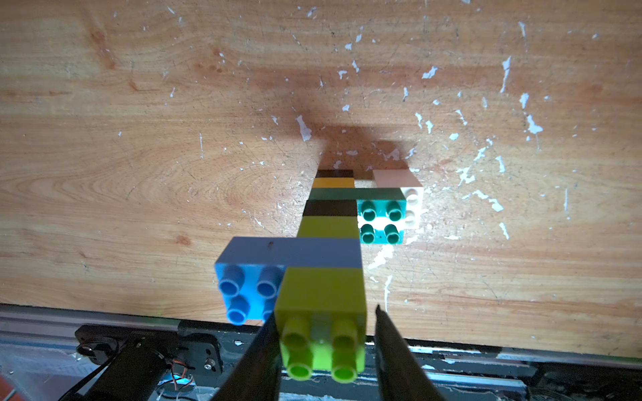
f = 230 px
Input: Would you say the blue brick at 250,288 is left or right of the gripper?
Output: left
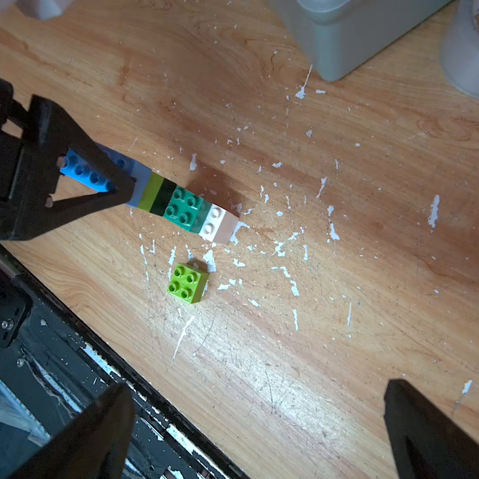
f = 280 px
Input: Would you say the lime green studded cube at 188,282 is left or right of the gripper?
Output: left
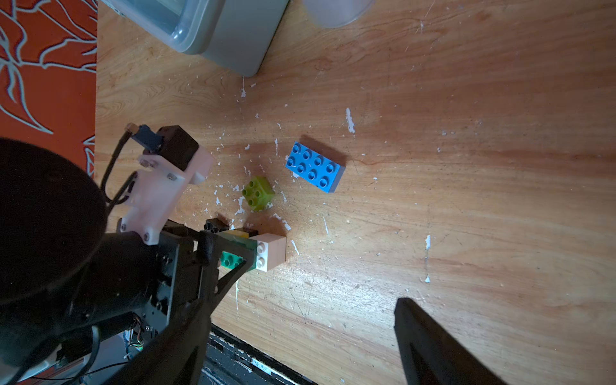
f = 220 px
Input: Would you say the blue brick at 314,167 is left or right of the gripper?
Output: right
